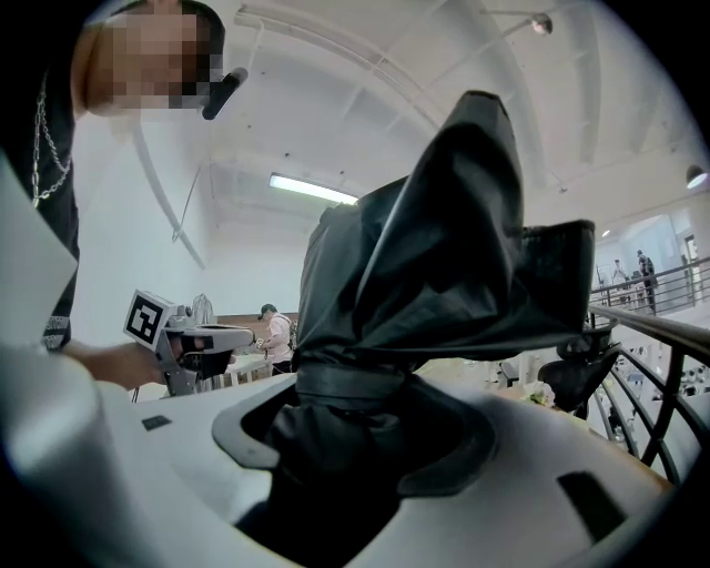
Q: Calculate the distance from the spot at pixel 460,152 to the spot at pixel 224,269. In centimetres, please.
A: About 297.4 cm.
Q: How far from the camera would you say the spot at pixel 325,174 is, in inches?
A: About 83.8 in.
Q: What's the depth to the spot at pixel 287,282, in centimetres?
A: About 276.5 cm.
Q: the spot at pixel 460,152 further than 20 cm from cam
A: No.
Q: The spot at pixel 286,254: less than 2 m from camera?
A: No.
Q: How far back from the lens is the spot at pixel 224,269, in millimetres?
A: About 2195 mm.
